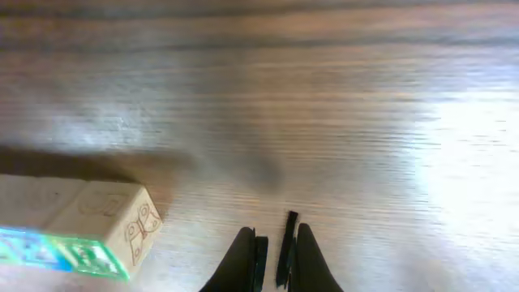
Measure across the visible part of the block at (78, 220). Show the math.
Actual size ≈ 3.9 cm
Edge pixels: (75, 271), (82, 181)
Apparent size = sqrt((82 - 75)^2 + (271 - 181)^2) = 90 px
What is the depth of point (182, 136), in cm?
9.9
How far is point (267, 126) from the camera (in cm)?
8.9
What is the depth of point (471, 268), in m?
0.113
